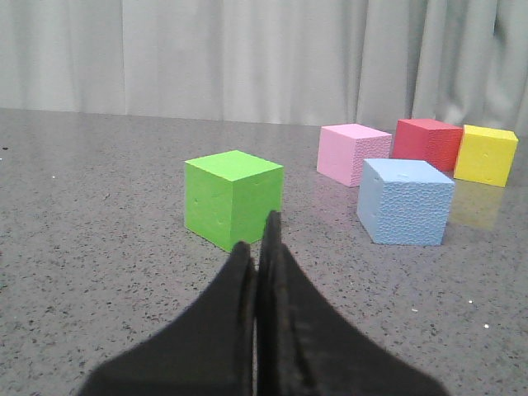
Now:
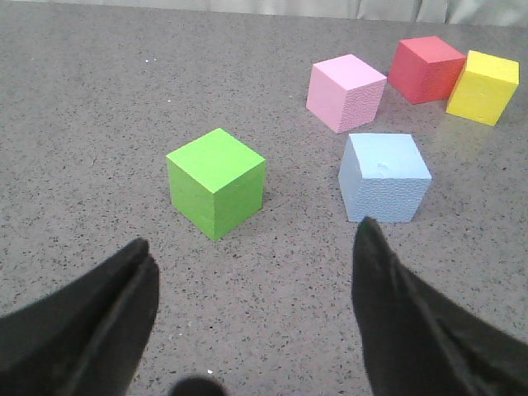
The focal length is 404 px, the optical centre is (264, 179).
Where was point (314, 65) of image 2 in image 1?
[323, 127]
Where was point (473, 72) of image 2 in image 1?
[472, 134]
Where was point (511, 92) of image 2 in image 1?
[513, 150]
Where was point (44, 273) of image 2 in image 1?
[39, 271]
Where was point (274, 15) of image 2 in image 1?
[280, 124]
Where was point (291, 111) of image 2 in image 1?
[303, 173]
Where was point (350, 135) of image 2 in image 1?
[365, 161]
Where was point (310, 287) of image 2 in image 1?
[340, 290]
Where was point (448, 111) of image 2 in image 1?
[456, 177]
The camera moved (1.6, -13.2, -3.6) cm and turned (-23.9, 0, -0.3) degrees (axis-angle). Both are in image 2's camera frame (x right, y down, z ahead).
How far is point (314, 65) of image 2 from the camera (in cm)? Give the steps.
Match in image 1: (323, 127)
Lens distortion: small
With the camera's turn undone = (323, 127) rotated by (23.9, 0, 0.3) degrees = (333, -66)
Disparity in y = -66 - 65 = -131 px
Pixels from centre = -66 - 179 = -245 px
Depth = (focal length · move down - pixels from centre · move ahead) / disparity = (404 · (-13.2) - (-245) · (-3.6)) / (-131) = (-5332.8 - 882) / (-131) = -6214.8 / (-131) = 47.4 cm
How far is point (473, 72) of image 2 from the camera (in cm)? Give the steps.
Match in image 1: (472, 134)
Lens distortion: small
With the camera's turn undone = (472, 134) rotated by (23.9, 0, 0.3) degrees = (504, -55)
Disparity in y = -55 - 72 = -127 px
Pixels from centre = -55 - 179 = -234 px
Depth = (focal length · move down - pixels from centre · move ahead) / disparity = (404 · (-13.2) - (-234) · (-3.6)) / (-127) = (-5332.8 - 842.4) / (-127) = -6175.2 / (-127) = 48.6 cm
